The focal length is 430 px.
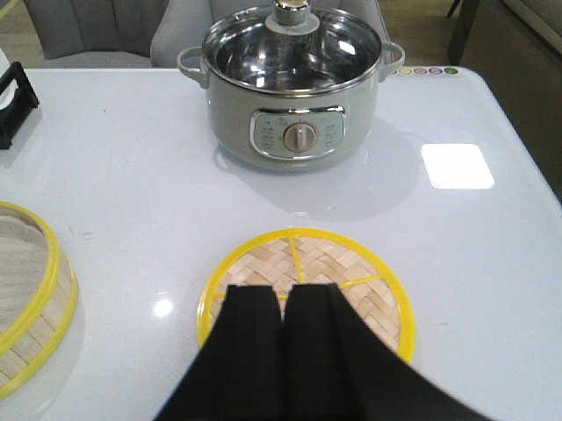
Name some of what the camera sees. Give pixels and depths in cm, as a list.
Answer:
- flat woven lid (338,262): 48.1 cm

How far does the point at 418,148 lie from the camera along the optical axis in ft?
2.170

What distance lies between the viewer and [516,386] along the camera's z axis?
16.41 inches

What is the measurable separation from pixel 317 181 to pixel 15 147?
455mm

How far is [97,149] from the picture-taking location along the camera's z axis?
2.148ft

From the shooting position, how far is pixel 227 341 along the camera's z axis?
0.297 ft

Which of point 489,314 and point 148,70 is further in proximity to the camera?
point 148,70

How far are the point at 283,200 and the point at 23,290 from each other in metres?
0.315

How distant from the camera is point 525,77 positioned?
1296 mm

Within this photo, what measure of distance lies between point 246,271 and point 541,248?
1.184 feet

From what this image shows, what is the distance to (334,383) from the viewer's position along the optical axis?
0.265 ft

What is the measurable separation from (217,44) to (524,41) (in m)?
1.118

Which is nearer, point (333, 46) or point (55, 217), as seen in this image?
point (55, 217)

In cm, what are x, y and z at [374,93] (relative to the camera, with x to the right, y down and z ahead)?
(12.8, -14.2, 57.7)

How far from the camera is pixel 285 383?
8.1cm

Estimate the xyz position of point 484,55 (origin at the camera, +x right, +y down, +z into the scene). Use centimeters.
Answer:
(72.6, -51.0, 153.7)

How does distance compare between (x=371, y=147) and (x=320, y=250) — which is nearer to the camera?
(x=320, y=250)

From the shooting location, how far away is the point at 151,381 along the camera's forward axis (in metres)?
0.417
